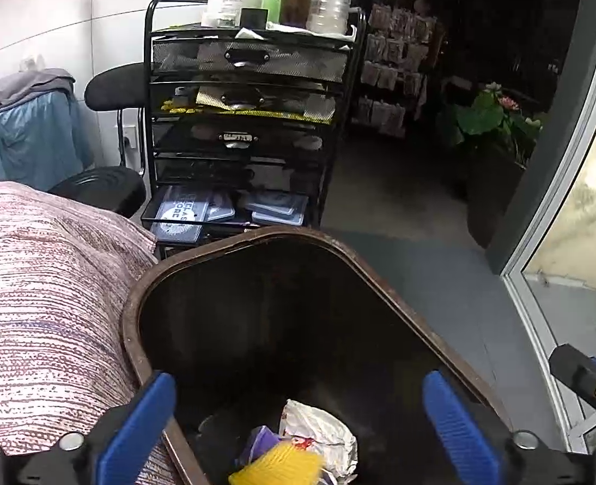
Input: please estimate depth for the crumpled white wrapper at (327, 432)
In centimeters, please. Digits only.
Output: 37.9
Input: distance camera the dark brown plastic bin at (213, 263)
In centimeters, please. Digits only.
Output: 28.6
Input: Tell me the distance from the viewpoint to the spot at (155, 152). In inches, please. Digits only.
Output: 23.0
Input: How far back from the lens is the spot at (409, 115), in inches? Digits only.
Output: 100.5
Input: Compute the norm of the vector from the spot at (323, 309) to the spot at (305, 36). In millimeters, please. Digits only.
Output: 407
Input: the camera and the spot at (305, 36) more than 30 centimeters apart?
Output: Yep.
